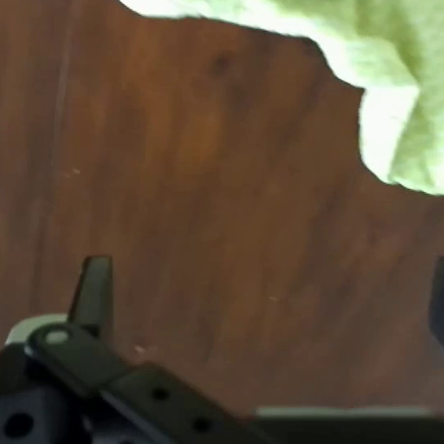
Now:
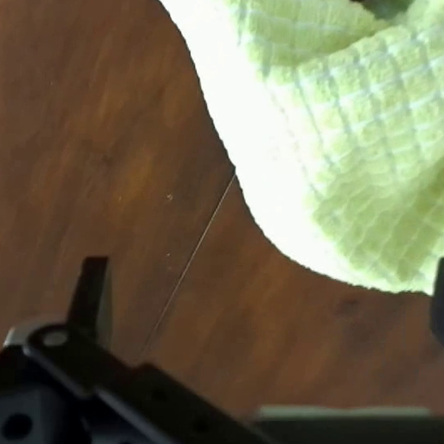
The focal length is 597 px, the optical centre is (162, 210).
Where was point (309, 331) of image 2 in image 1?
[192, 99]
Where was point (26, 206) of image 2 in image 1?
out of view
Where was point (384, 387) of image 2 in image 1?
[273, 143]
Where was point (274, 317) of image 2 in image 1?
[157, 90]
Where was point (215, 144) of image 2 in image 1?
out of view
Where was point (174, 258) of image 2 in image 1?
[53, 47]
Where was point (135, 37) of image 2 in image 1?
out of view
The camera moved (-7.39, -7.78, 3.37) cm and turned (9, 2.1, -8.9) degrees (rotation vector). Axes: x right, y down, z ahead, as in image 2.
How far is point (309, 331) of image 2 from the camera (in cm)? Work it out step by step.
Same point in image 1: (192, 99)
Lens distortion: small
Without the rotation = (192, 99) rotated by (-9, -2.1, 8.9) degrees = (179, 198)
Disparity in y = 198 − 331 = -133 px
Pixels from centre = 198 − 210 = -12 px
Depth = (focal length × move down − pixels from centre × move ahead) ÷ disparity = (597 × (-7.78) − (-12) × 3.37) ÷ (-133) = (-4644.66 − (-40.44)) ÷ (-133) = -4604.22 ÷ (-133) = 34.6 cm
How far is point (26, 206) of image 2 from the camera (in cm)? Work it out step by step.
Same point in image 1: out of view, so can't triangulate
Estimated depth ≈ 32.9 cm
